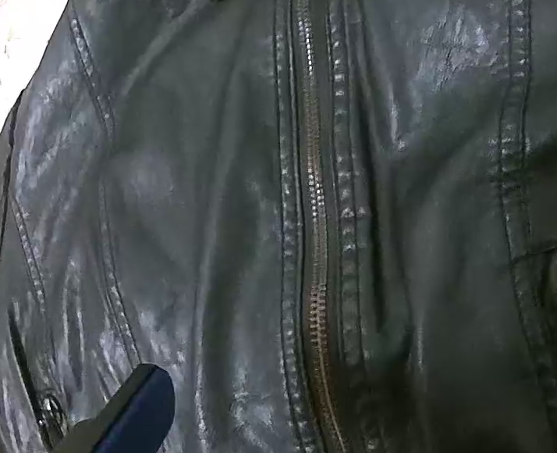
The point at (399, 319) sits 16.8 centimeters from the camera.
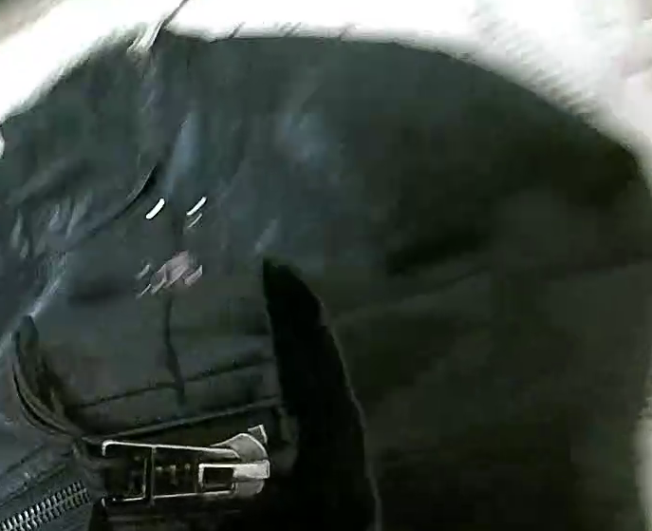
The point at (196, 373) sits 10.6 centimeters from the camera.
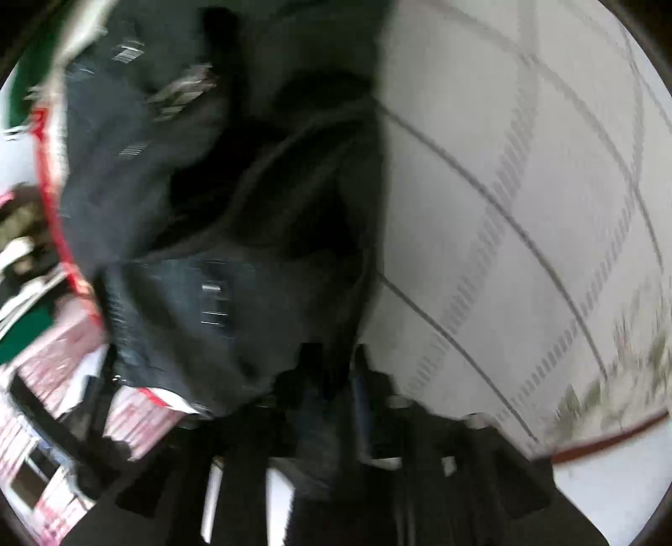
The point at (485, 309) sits 11.8 centimeters from the camera.
